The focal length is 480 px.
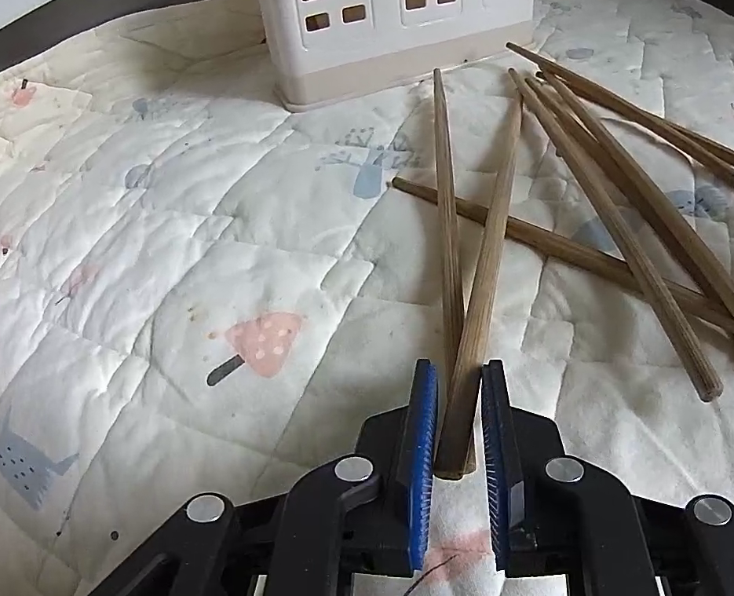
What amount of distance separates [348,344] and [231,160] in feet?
0.473

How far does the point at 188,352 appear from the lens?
16.4 cm

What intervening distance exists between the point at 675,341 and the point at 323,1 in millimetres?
245

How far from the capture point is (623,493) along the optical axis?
0.220 feet

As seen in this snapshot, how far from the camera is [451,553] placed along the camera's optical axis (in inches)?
4.28

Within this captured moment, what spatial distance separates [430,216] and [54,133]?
0.346 meters

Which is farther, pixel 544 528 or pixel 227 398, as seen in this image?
pixel 227 398

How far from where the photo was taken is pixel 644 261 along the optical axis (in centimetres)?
14.2

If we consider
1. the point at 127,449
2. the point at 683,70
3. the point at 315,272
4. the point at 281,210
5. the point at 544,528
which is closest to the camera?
the point at 544,528

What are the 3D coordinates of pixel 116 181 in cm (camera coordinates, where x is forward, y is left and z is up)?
(25.9, 15.5, 6.4)

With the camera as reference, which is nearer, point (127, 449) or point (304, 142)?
point (127, 449)

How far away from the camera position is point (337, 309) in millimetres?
167

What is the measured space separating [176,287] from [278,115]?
0.463 feet

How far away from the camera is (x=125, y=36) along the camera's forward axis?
32.6 centimetres

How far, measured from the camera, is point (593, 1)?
384 mm

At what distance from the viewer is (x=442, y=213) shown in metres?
0.187

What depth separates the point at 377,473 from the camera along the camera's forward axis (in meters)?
0.083

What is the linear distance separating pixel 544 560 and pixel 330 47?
274 mm

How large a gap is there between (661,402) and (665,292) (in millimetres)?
36

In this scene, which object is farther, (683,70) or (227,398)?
(683,70)

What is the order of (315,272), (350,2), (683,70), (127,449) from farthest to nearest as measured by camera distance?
1. (683,70)
2. (350,2)
3. (315,272)
4. (127,449)

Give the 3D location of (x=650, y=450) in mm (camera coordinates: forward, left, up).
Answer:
(113, -76, -45)

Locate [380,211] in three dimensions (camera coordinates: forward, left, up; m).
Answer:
(0.199, -0.005, 0.036)
